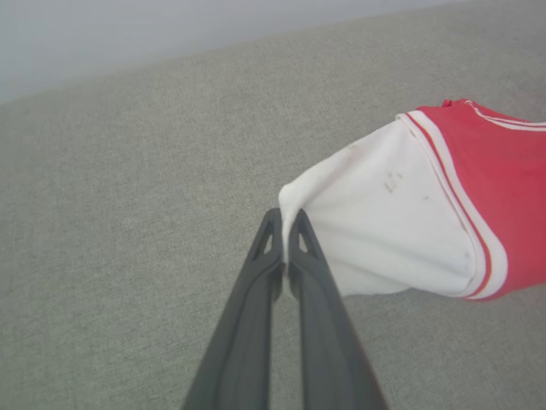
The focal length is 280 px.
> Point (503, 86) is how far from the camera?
263 millimeters
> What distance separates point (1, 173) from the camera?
261 millimeters
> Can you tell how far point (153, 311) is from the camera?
193 millimeters
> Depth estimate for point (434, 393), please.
165 millimeters
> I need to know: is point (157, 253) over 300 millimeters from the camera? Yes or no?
no
